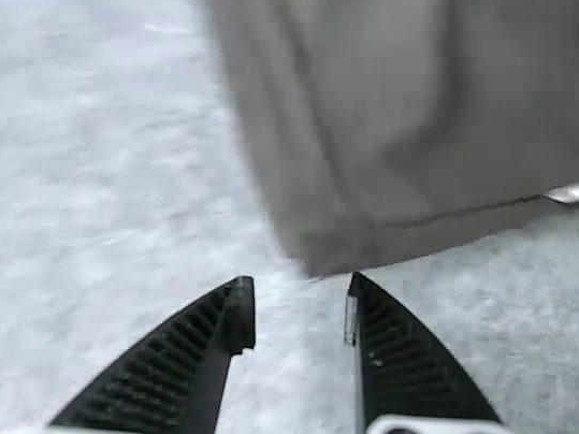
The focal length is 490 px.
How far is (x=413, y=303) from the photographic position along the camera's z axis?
17.3 centimetres

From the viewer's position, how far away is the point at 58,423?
0.078 meters

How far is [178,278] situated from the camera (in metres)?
0.181

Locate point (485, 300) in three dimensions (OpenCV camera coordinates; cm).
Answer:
(6.6, 2.8, 17.0)

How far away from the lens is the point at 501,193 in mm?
161

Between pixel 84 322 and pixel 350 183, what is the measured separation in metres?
0.117

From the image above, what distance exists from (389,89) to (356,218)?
0.143 ft

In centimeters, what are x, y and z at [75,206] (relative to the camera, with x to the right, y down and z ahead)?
(-8.0, -0.4, 18.0)

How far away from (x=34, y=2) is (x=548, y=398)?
0.730 ft

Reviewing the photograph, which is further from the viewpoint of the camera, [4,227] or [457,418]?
[4,227]

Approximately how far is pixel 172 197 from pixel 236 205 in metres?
0.024

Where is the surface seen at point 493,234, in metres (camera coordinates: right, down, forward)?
(0.067, 0.006, 0.165)

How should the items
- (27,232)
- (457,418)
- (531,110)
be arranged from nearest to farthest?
(457,418) < (531,110) < (27,232)

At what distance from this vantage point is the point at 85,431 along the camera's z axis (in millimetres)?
77

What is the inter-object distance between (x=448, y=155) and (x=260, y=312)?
85 millimetres

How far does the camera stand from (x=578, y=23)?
0.147 meters

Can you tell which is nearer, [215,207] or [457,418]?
[457,418]

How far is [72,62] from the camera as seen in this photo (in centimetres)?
16.7

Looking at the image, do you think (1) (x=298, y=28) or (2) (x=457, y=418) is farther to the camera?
(1) (x=298, y=28)

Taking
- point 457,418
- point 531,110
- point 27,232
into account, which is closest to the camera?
point 457,418

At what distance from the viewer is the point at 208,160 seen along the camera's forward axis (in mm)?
170

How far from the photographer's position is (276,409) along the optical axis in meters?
0.186

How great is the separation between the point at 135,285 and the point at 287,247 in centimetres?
6.0
